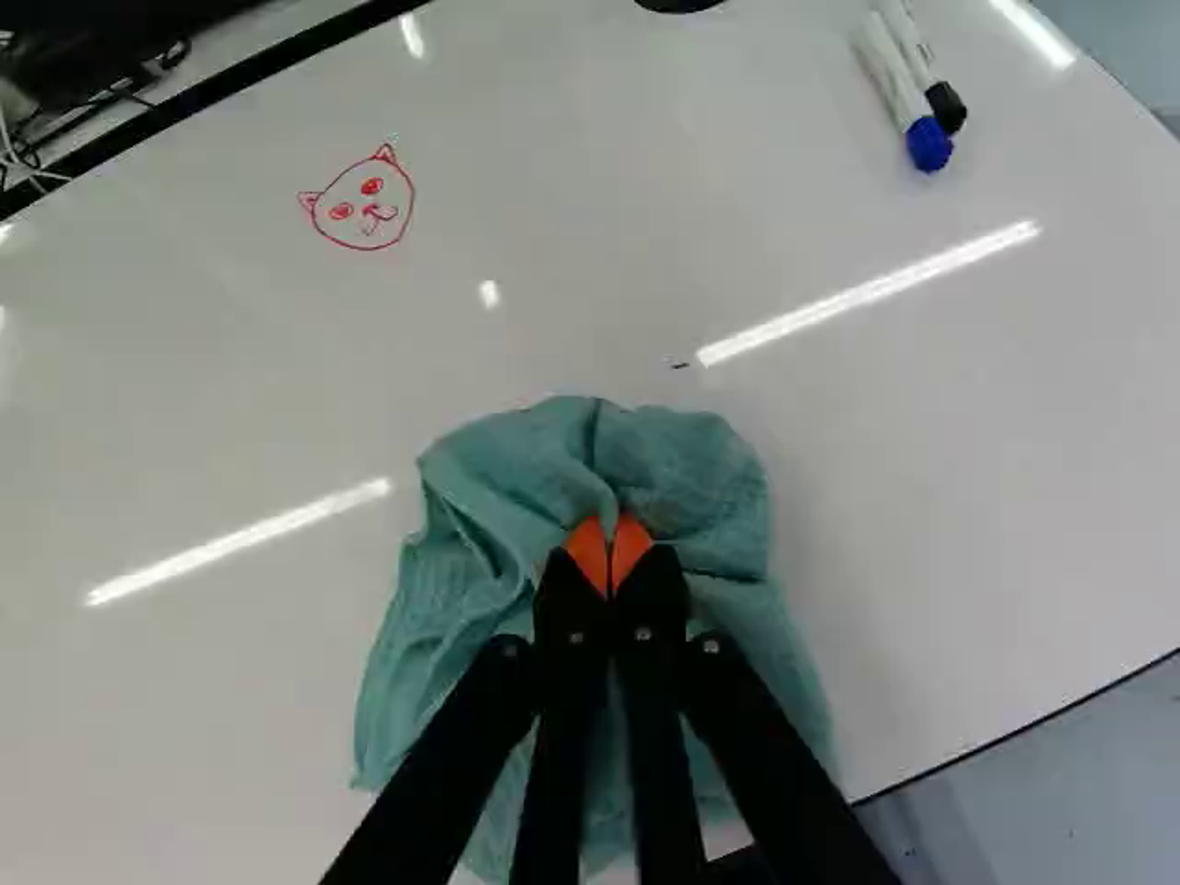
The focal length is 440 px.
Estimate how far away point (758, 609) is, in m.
0.167
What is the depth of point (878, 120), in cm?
26.6
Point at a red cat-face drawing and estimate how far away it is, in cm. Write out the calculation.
Pixel: (362, 211)
Endpoints: (322, 233), (409, 181)
Span in pixels = √((409 − 322)² + (233 − 181)²) = 101 px
True span ≈ 7.0 cm
Distance from the camera = focal length × true span / span in pixels = 440 × 7.0 / 101 = 30.5 cm
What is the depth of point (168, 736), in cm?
21.7
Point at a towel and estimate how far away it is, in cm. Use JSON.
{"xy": [513, 478], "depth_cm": 19.4}
